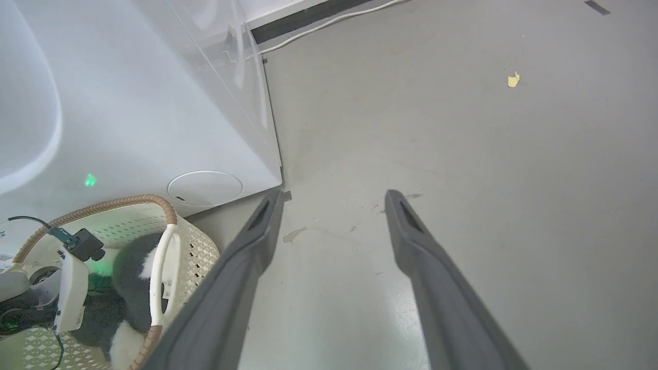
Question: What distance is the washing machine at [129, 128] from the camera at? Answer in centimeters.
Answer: From where the picture was taken, the washing machine at [129, 128] is about 28 centimeters away.

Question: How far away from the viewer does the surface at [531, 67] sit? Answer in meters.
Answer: The distance from the camera to the surface at [531, 67] is 0.50 meters.

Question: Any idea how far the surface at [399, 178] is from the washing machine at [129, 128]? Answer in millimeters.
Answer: Taking depth into account, the surface at [399, 178] and the washing machine at [129, 128] are 400 millimeters apart.

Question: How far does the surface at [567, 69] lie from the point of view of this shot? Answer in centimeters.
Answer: The camera is separated from the surface at [567, 69] by 48 centimeters.

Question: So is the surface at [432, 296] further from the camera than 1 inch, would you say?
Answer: Yes

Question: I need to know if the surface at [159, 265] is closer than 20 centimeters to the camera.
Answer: No

